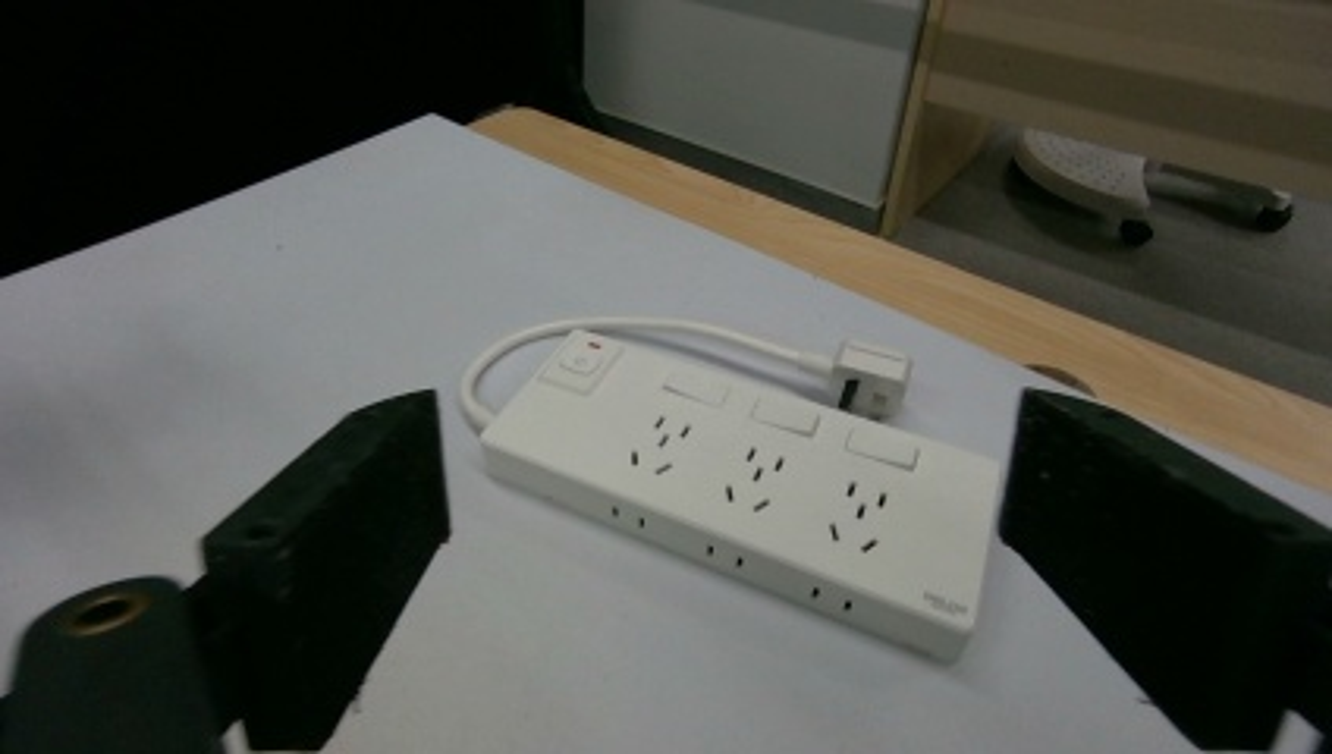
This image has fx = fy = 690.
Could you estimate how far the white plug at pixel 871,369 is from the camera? 32.1 centimetres
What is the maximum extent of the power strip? 21.1 centimetres
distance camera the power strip 27.3 centimetres
